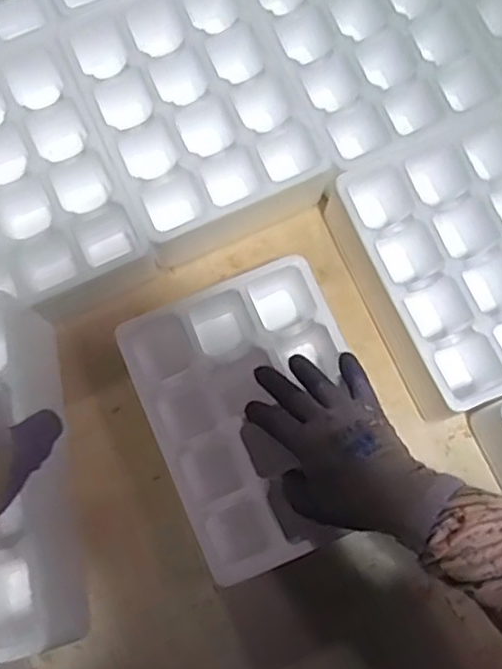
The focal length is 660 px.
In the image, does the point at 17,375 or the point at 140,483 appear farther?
the point at 140,483

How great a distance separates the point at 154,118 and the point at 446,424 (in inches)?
16.10

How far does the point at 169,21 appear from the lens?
680 millimetres

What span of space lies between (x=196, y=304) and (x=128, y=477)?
0.18m

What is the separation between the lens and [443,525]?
17.59 inches

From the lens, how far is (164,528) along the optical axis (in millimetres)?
610

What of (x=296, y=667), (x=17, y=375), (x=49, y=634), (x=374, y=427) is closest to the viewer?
(x=49, y=634)

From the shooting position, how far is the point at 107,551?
1.973 feet

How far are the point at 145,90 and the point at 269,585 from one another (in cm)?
48.6

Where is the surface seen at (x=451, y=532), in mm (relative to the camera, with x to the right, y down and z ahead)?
(134, 133, 444)

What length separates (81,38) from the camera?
26.30 inches

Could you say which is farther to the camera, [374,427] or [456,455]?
[456,455]

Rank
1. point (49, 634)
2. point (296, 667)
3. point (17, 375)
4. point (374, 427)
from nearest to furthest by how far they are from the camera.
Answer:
point (49, 634), point (17, 375), point (374, 427), point (296, 667)

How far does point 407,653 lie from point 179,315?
1.220 feet

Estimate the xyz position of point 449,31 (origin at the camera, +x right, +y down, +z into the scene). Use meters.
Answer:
(0.202, -0.308, 0.712)

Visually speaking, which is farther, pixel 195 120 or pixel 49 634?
pixel 195 120

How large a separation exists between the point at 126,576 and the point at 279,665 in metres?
0.16

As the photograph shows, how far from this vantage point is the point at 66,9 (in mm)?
676

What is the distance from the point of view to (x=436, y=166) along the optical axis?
0.70 metres

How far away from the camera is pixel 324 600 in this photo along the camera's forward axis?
23.72 inches

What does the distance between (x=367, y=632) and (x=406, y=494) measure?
0.20 metres

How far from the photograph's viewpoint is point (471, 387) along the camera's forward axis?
647 mm

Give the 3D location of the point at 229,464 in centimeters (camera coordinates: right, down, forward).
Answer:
(-2.1, 12.4, 62.4)
